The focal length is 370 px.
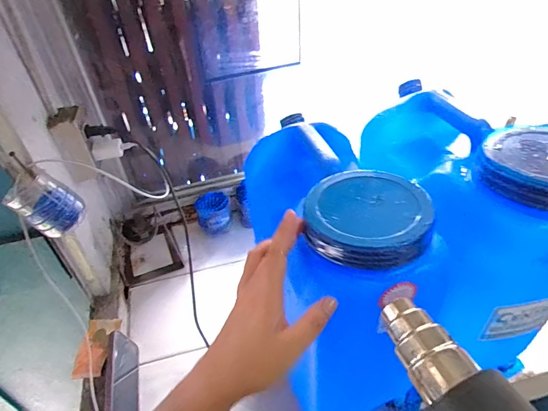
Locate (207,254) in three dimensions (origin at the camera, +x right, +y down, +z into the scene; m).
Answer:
(-0.172, 0.125, 0.917)

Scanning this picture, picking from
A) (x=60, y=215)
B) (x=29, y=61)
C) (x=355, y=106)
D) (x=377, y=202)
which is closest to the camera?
(x=377, y=202)

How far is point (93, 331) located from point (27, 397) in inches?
16.44

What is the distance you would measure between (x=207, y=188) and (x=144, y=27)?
423 mm

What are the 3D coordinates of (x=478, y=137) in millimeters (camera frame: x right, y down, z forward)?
(244, -82, 468)

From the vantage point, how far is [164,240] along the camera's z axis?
92.1cm

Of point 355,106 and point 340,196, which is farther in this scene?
point 355,106

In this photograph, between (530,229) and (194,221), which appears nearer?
(530,229)

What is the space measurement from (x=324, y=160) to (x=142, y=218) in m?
0.638

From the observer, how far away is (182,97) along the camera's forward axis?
3.259ft

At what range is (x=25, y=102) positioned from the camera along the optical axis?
1.858ft

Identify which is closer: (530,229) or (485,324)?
(530,229)

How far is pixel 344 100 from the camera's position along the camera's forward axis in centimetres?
92.7

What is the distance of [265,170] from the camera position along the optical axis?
0.528 m

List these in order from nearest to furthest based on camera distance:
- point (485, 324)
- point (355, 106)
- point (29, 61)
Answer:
1. point (485, 324)
2. point (29, 61)
3. point (355, 106)

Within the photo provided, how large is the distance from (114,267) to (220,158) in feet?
1.448

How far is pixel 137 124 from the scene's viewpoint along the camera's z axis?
98.4cm

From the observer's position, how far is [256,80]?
906 millimetres

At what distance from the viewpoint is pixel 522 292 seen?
431 mm

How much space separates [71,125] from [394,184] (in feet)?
1.863

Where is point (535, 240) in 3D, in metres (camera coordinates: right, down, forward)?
(0.266, 0.037, 0.397)

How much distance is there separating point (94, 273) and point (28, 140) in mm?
291

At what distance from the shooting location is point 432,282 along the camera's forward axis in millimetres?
470
